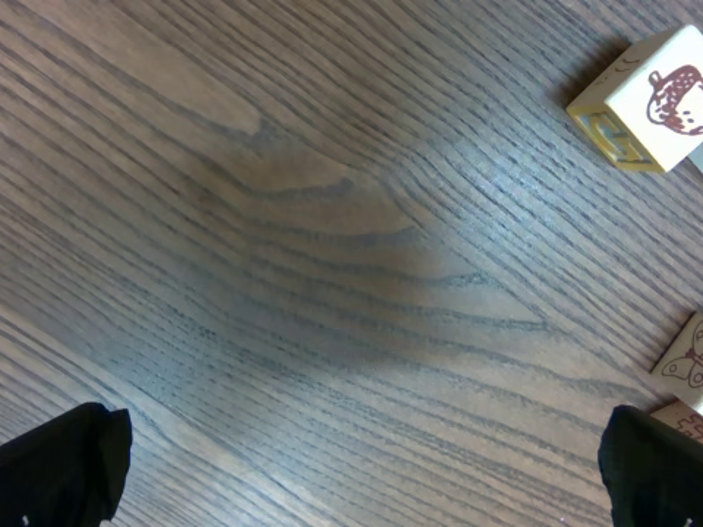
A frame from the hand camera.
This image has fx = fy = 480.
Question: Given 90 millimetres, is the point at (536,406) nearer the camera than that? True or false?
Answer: false

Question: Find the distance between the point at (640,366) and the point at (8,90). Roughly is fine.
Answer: 264 millimetres

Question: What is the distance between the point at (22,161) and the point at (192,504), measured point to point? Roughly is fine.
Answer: 158 millimetres

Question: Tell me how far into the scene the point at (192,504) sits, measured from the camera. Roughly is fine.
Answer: 209 millimetres

